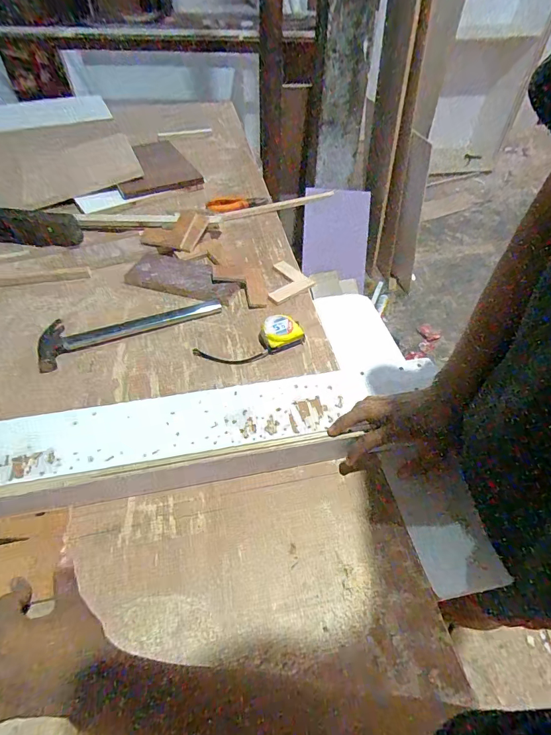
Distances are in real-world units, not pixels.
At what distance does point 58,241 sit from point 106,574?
0.75 m

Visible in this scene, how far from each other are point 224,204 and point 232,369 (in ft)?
1.79

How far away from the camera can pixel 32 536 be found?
1.484 feet

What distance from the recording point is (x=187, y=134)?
1.26 m

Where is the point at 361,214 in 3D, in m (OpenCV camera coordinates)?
(0.428, -0.765, 1.887)

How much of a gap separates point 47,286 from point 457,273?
2206 mm

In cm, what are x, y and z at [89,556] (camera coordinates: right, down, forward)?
(-21.4, 21.7, 43.4)

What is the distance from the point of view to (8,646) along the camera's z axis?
14.26 inches

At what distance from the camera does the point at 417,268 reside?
2.23 m

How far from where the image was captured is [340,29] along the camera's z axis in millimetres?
1424

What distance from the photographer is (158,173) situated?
110.6cm

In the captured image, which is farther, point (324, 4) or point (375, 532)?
point (324, 4)

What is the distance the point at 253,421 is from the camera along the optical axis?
548mm

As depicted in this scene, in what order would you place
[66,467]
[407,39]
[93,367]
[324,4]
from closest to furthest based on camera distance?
1. [66,467]
2. [93,367]
3. [324,4]
4. [407,39]

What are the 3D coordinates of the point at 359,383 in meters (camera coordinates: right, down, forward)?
(0.133, 0.026, 0.602)

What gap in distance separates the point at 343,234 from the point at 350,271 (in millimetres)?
195

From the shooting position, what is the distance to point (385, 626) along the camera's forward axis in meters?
0.40

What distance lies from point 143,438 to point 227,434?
4.56 inches

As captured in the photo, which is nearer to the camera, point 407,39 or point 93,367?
point 93,367

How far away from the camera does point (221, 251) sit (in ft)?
2.83

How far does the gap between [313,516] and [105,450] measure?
0.955 feet

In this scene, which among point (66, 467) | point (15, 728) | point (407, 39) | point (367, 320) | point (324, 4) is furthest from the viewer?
point (407, 39)

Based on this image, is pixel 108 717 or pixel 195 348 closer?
pixel 108 717
